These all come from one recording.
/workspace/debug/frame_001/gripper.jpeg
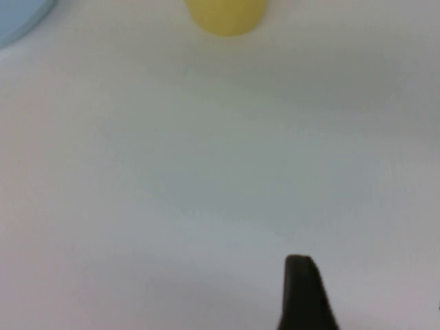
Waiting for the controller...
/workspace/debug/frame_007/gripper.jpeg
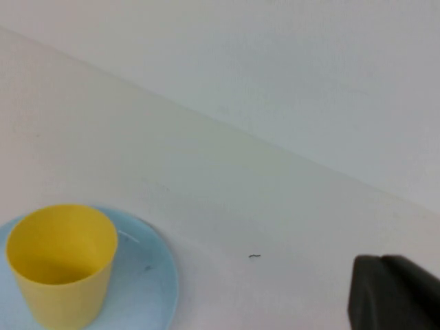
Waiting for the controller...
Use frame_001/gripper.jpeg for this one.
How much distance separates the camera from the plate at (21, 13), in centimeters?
32 cm.
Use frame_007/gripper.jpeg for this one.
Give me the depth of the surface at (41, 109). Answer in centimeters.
52 cm.
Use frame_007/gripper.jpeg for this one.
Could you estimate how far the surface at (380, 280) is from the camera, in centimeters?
10 cm.
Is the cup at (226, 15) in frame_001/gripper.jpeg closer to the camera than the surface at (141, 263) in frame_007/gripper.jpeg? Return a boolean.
True
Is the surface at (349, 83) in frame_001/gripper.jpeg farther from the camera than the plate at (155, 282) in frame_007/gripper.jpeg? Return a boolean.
False
